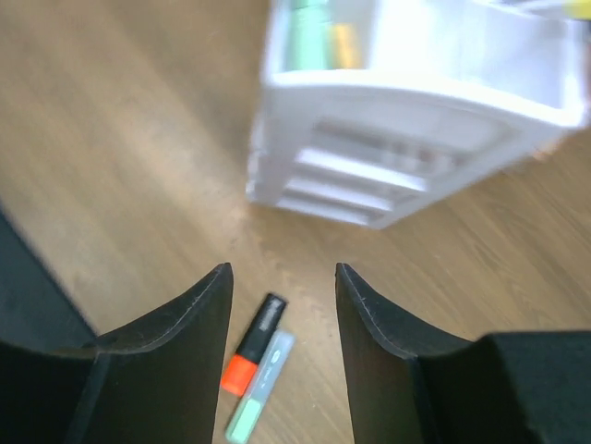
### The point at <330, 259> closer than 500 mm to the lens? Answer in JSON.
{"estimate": true}

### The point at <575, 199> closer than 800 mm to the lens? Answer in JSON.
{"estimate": true}

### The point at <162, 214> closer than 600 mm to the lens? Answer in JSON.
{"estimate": true}

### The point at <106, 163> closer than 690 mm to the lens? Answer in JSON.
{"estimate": true}

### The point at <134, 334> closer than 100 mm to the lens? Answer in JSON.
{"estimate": true}

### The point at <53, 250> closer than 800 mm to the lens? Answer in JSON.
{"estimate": true}

